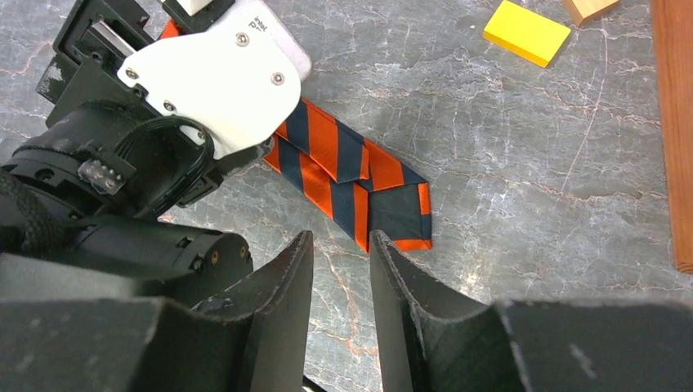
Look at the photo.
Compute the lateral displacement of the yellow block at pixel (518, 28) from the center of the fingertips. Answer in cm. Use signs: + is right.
12.1

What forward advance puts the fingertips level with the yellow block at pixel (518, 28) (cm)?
16.2

